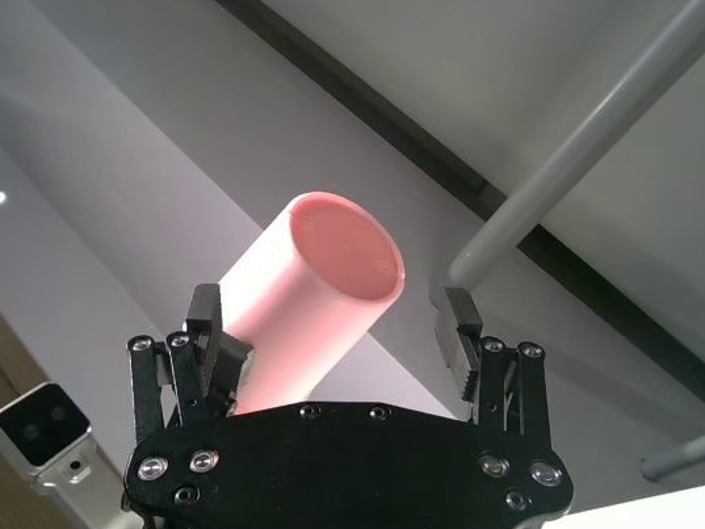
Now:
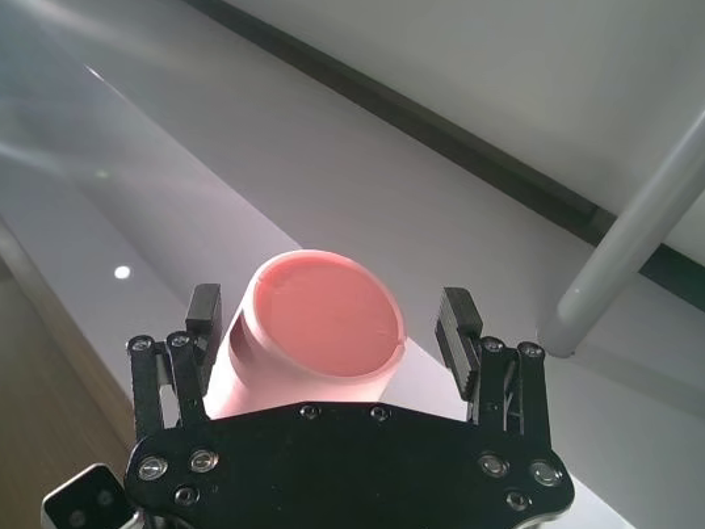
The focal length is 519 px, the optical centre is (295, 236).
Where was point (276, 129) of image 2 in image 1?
[200, 67]
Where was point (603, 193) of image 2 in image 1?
[494, 172]
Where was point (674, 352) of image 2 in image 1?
[531, 312]
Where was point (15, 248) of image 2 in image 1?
out of view
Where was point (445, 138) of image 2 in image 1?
[362, 102]
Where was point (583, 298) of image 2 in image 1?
[472, 262]
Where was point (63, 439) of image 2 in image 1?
out of view
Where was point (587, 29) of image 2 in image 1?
[505, 22]
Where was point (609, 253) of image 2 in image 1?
[499, 225]
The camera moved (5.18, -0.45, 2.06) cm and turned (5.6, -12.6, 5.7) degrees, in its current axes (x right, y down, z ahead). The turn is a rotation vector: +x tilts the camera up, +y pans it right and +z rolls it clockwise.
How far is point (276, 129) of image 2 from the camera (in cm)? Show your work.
In image 1: (200, 67)
Lens distortion: small
Without the rotation = (200, 67) rotated by (-5.6, 12.6, -5.7) degrees = (303, 128)
Disparity in x = 303 - 276 = 27 px
Pixels from centre = 303 - 295 = 8 px
Depth = (focal length × move right - pixels from centre × move ahead) / disparity = (519 × 5.18 - 8 × 2.06) / 27 = (2688.42 - 16.48) / 27 = 2671.94 / 27 = 99.0 cm
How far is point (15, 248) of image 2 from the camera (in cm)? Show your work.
In image 1: out of view, so can't triangulate
Depth by eye ≈ 149.1 cm
